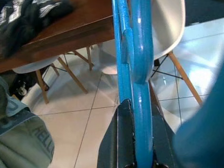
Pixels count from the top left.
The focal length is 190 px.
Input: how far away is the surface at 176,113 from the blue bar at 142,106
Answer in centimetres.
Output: around 106.0 cm
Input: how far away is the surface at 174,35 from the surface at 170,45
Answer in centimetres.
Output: around 4.9 cm
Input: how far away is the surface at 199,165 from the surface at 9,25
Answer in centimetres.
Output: around 69.9 cm
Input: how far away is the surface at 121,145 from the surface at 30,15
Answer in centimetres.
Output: around 68.3 cm
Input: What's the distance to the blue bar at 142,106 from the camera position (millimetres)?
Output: around 66 mm
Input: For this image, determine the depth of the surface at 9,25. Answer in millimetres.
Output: around 623 mm
